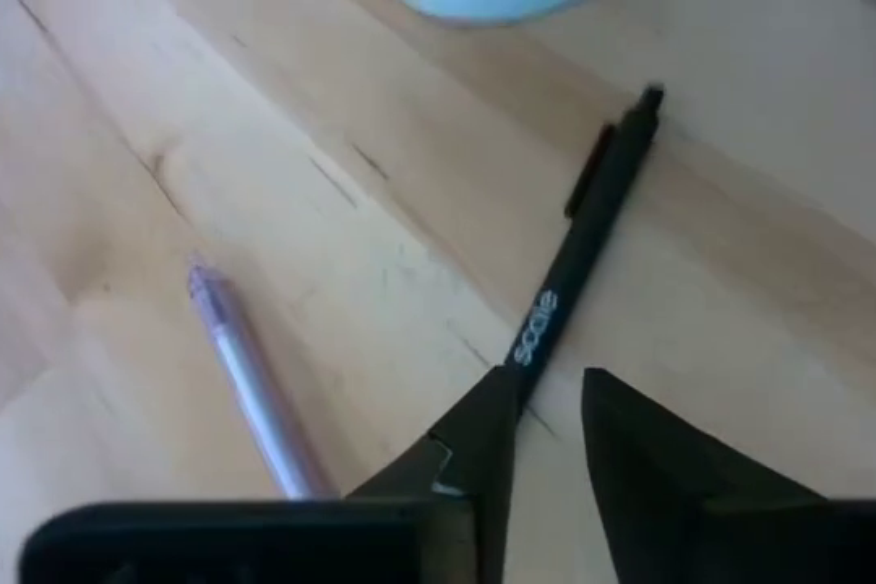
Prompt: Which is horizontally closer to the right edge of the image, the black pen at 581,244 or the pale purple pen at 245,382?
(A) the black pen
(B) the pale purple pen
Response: A

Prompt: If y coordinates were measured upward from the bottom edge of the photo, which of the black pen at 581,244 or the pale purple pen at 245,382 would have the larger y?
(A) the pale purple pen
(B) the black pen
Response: B

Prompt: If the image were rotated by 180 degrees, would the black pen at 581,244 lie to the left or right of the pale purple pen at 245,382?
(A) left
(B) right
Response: A

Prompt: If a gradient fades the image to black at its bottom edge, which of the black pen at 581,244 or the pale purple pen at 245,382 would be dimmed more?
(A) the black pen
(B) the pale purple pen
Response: B

